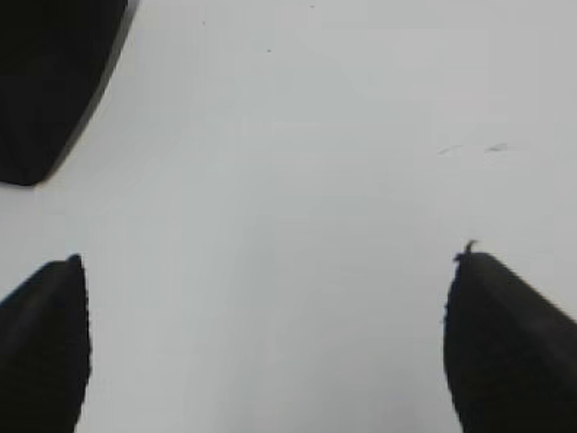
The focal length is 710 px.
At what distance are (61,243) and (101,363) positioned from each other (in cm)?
6.7

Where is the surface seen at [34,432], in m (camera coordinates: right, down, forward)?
(-0.034, 0.028, 0.097)

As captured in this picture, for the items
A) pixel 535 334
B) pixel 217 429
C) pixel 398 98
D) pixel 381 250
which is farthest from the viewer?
pixel 398 98

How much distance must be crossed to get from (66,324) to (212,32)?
0.352 m

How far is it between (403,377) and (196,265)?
0.111 metres

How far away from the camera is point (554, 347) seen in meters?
0.090

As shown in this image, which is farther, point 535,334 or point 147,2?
point 147,2

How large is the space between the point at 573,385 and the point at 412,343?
0.260m

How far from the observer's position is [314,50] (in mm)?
429

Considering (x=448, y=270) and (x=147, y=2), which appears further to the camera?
(x=147, y=2)

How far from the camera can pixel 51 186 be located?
1.230 feet

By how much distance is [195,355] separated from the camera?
0.332 m

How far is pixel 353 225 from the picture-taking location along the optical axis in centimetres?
36.8

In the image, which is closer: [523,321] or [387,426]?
[523,321]

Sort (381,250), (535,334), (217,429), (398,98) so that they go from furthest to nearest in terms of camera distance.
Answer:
1. (398,98)
2. (381,250)
3. (217,429)
4. (535,334)

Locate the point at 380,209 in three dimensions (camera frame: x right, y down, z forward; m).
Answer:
(0.048, -0.004, 0.374)

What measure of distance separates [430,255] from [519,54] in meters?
0.154

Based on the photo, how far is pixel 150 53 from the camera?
0.424 metres

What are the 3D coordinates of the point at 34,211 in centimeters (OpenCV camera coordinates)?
(-13.1, -0.3, 36.7)

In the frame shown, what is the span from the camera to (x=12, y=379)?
8.9 centimetres

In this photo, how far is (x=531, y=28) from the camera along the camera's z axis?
443 millimetres

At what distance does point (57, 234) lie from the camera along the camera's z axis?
1.184ft

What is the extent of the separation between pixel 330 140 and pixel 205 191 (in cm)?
7.6
